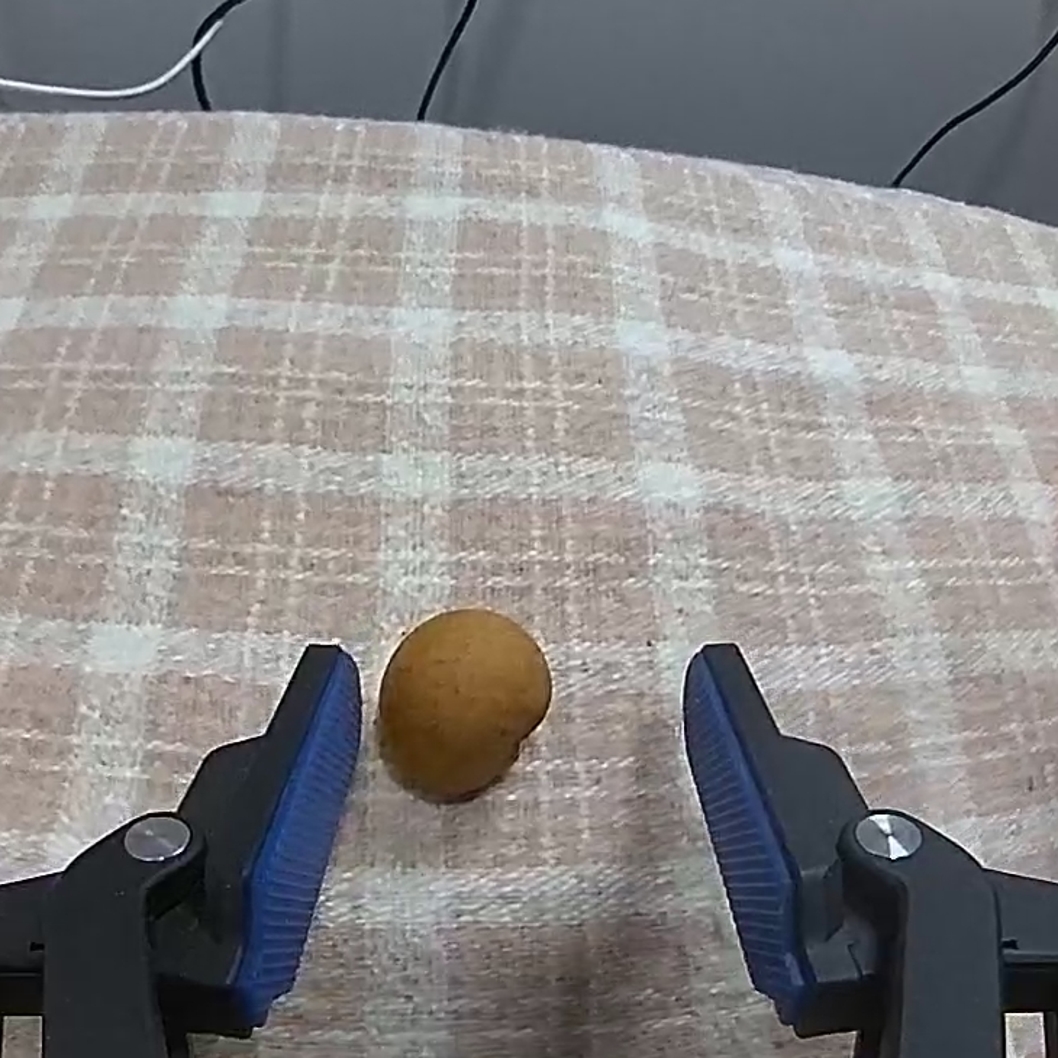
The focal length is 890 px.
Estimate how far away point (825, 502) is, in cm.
17.8
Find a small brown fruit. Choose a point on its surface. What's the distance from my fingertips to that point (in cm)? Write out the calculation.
Where the fingertips would meet: at (522, 669), depth ≈ 13.1 cm
Small brown fruit: at (464, 689), depth ≈ 12.1 cm
Ahead = object depth − fingertip depth = 12.1 − 13.1 = -1.0 cm
Right of the fingertips ≈ -0.8 cm
Down from the fingertips ≈ 0.0 cm
Straight-line distance = √(ahead² + right² + down²) = √((-1.0)² + (-0.8)² + 0.0²) = 1.3 cm
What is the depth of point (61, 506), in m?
0.146
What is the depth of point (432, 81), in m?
0.387
